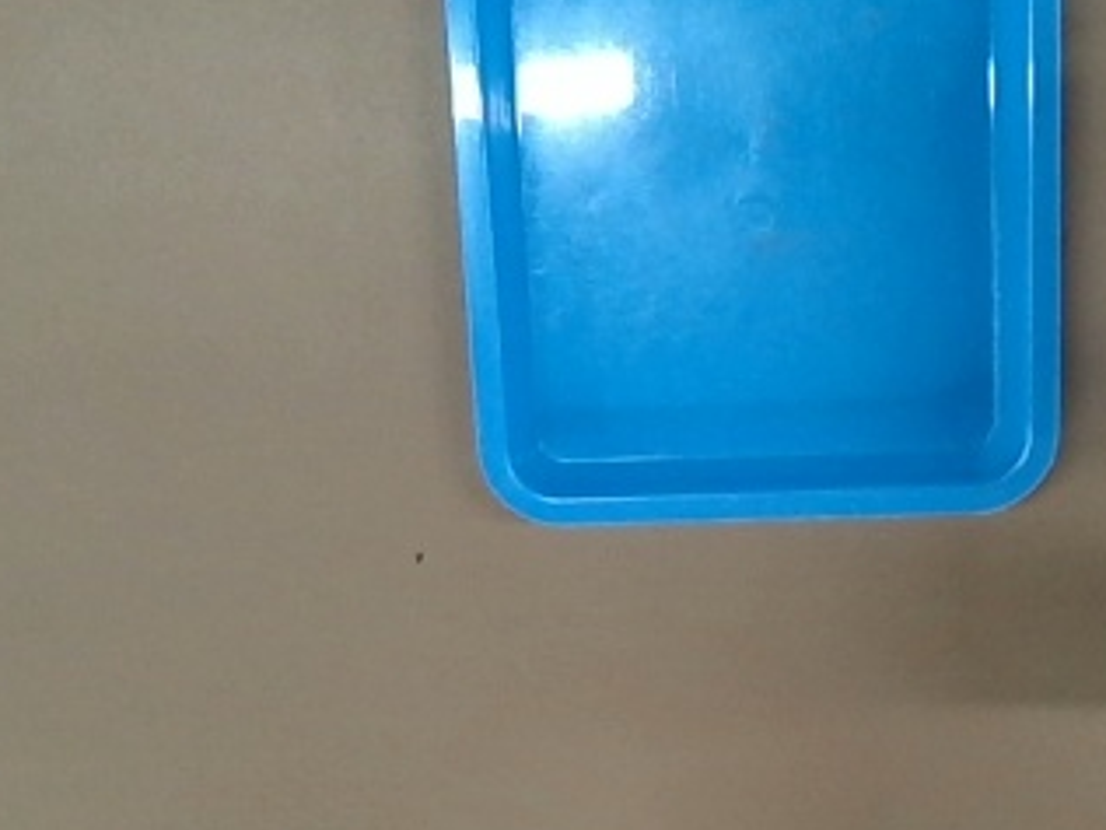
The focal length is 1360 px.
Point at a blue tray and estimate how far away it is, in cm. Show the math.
Location: (757, 15)
Opposite edges: (457, 137), (1059, 118)
Size in the image = √((1059 − 457)² + (137 − 118)²) = 602 px
Physical size ≈ 26.5 cm
Distance from the camera = focal length × physical size ÷ size in the image = 1360 × 26.5 ÷ 602 = 59.9 cm
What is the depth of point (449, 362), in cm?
64.5
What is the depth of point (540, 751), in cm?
68.2
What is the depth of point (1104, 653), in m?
0.657
